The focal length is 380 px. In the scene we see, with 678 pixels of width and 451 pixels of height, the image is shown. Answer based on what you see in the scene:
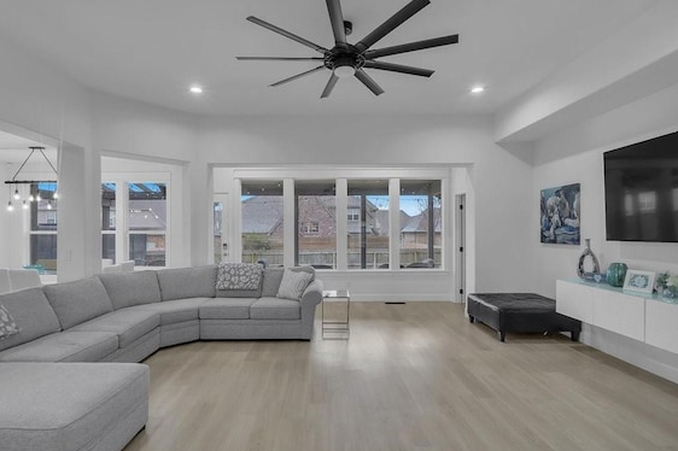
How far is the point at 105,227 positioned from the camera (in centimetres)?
744

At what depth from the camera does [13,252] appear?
7.35 m

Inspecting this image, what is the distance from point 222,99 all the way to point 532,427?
4828 mm

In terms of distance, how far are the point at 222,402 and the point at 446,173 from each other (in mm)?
5989

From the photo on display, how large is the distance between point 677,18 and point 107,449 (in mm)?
4656

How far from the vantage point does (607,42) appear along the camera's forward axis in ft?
11.4

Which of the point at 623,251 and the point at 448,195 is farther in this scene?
the point at 448,195

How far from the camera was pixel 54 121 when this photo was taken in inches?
161

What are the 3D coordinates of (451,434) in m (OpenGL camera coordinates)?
(0.74, -1.39, -2.50)

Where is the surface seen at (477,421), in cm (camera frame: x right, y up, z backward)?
(97, -139, -269)

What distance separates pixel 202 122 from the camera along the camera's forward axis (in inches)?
227

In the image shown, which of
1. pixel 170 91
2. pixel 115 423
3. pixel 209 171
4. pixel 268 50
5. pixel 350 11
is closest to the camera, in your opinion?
pixel 115 423

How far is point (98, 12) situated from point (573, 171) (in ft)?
17.3

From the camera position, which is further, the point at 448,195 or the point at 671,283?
the point at 448,195

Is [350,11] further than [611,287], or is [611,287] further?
[611,287]

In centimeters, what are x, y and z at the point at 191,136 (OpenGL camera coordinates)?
(-223, 133, -568)

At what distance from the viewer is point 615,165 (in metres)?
4.01

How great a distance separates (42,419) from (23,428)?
0.08 m

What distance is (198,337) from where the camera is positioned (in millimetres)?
4599

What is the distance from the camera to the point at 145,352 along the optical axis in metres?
3.91

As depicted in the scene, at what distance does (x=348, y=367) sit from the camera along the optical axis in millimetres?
3749

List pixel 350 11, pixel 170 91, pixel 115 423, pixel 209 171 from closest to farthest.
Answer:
pixel 115 423
pixel 350 11
pixel 170 91
pixel 209 171

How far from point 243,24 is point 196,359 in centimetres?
326
